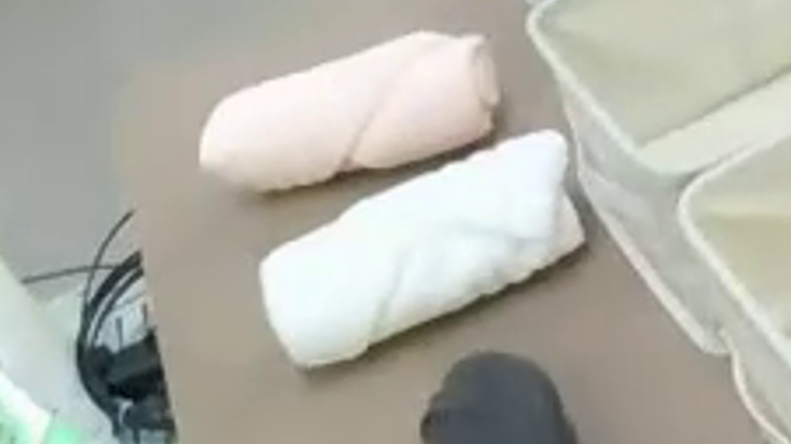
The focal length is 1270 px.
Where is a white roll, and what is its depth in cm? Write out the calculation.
Location: (453, 235)
Endpoints: (271, 318), (564, 185)
Apparent size = √((564 − 271)² + (318 − 185)²) = 322 px
True size ≈ 20.3 cm
Distance = focal length × true size ÷ apparent size = 1270 × 20.3 ÷ 322 = 80.1 cm
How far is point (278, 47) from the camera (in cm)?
116.0
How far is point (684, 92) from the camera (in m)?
0.874
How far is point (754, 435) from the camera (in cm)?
69.9
